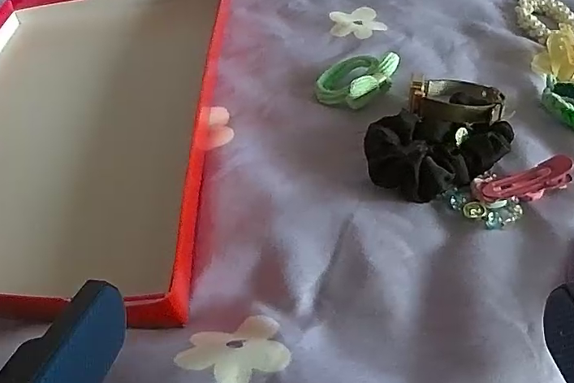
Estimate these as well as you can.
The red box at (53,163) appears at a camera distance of 26.6 cm.
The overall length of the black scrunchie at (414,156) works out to 6.8 cm.
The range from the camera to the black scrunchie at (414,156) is 24.7 cm.
